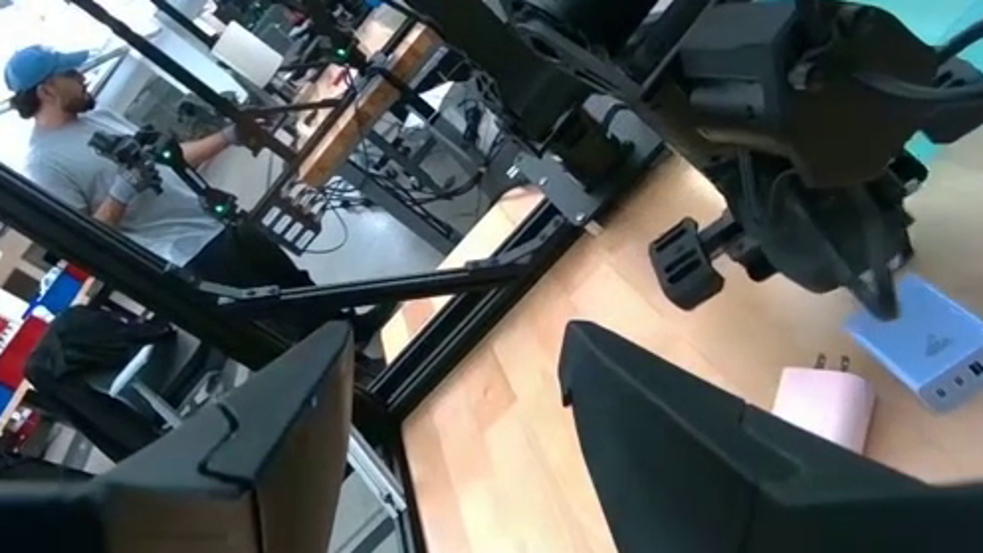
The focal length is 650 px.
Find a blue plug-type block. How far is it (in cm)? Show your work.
Location: (936, 345)
Opposite edges: (900, 378), (964, 308)
Size in pixels = √((964 − 900)² + (378 − 308)²) = 95 px
True size ≈ 4.6 cm
Depth = focal length × true size ÷ size in pixels = 650 × 4.6 ÷ 95 = 31.5 cm
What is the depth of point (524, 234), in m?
0.686
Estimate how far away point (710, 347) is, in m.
0.445
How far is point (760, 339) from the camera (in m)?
0.419
